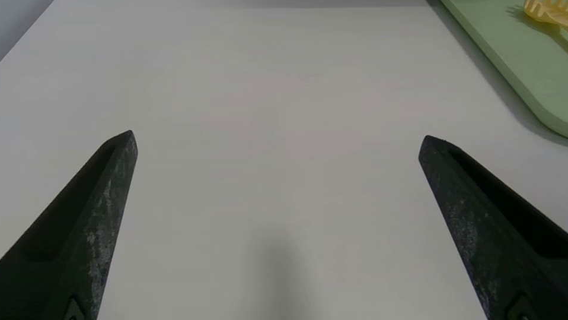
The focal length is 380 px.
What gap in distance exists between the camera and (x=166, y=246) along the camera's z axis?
0.197 meters

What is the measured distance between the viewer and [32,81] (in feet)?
0.969

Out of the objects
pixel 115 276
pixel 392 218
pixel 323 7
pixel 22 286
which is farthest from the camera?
pixel 323 7

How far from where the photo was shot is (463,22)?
14.57 inches

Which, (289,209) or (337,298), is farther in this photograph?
(289,209)

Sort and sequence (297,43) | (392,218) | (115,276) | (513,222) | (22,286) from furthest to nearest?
(297,43), (392,218), (115,276), (513,222), (22,286)

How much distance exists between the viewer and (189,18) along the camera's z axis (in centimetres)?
38.1

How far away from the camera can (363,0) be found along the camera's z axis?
1.375 ft

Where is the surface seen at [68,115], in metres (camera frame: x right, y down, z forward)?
(-0.159, -0.033, 0.267)

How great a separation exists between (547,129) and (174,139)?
256 millimetres

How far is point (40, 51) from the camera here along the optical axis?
1.077 ft

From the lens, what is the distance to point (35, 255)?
0.071m

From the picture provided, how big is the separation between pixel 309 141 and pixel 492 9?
11.22 inches

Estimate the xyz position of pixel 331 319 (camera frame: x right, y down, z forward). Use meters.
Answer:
(0.021, 0.072, 0.176)

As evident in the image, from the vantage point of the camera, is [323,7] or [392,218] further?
[323,7]

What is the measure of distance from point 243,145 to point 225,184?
0.118ft

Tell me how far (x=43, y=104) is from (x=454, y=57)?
0.340 meters

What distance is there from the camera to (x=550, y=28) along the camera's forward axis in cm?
38.1

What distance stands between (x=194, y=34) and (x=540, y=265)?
1.116 ft

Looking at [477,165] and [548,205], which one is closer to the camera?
[477,165]

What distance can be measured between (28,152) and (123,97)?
0.257 ft

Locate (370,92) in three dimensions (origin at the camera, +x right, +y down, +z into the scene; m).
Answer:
(0.066, -0.051, 0.300)

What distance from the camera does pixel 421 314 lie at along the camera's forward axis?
181mm
